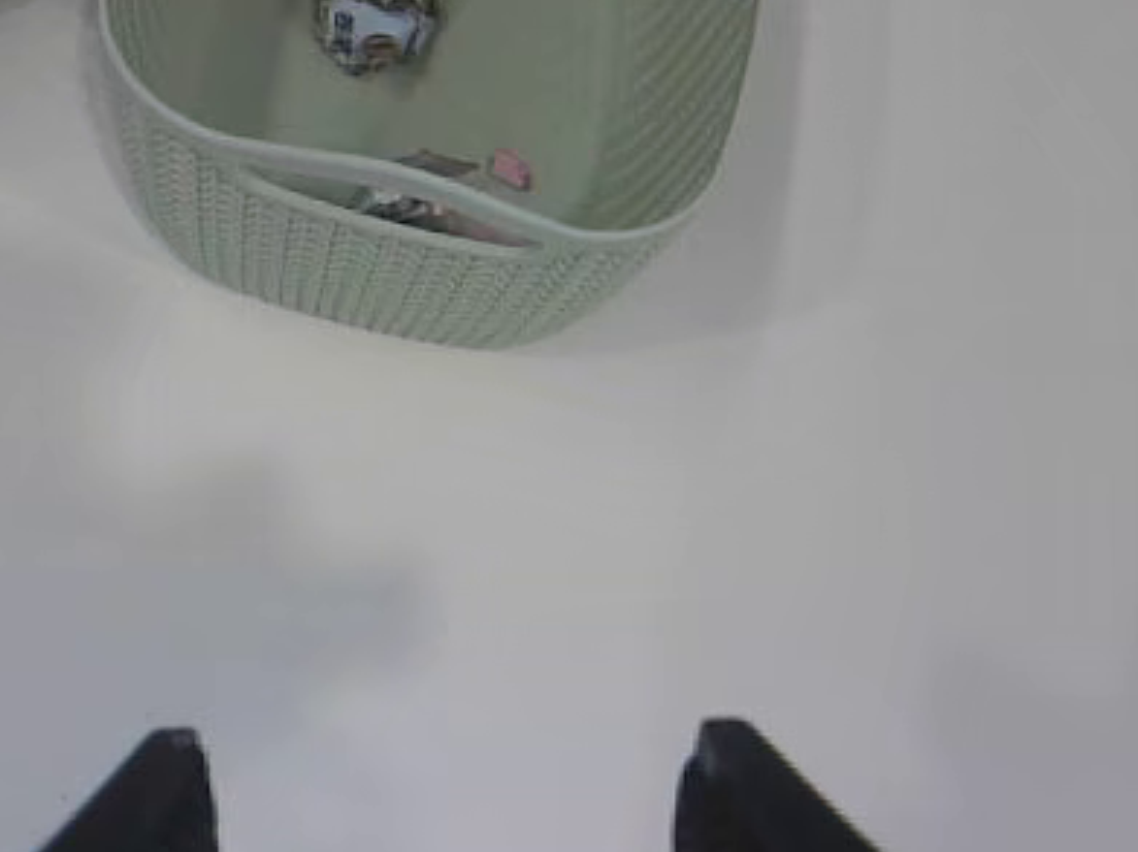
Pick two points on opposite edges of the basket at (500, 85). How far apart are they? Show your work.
True size ≈ 14.9 cm
Edges: (114, 85), (740, 85)
Size in the image = 740 − 114 = 626 px
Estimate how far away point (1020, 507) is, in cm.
42.1
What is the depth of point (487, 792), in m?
0.357
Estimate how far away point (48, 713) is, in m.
0.343
